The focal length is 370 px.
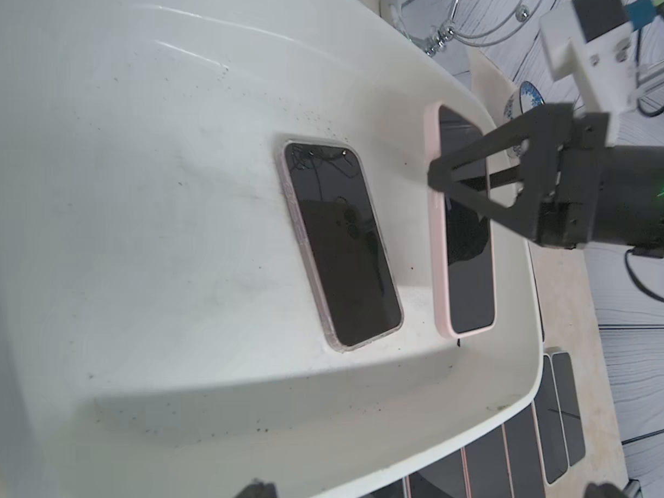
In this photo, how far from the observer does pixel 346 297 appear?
0.282 meters

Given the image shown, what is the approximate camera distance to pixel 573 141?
0.553ft

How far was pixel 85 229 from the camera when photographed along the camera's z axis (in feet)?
0.688

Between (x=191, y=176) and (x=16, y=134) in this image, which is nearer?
(x=16, y=134)

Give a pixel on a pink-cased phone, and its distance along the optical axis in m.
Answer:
(466, 281), 0.235 m

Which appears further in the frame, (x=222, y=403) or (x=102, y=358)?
(x=222, y=403)

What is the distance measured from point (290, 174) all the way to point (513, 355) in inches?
9.77

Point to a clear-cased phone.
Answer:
(343, 246)

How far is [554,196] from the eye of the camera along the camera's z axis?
17.2cm

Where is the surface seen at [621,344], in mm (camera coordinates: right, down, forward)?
(576, 176, 609)

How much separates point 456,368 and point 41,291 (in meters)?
0.299

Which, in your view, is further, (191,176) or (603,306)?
(603,306)

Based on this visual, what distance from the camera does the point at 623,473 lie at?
0.528 m

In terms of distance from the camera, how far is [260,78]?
29.9 cm

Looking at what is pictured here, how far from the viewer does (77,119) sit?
0.736ft

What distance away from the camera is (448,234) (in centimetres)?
22.6

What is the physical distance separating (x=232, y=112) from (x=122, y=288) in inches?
5.12

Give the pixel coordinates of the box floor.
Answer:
[111,223]

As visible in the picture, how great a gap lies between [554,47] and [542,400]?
388 mm

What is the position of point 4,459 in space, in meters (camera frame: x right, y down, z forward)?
(-0.084, 0.053, 0.116)
